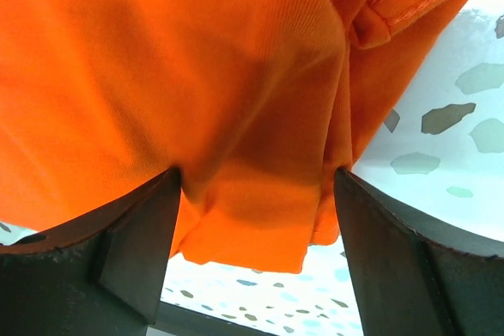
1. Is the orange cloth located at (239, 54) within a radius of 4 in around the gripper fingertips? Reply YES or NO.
YES
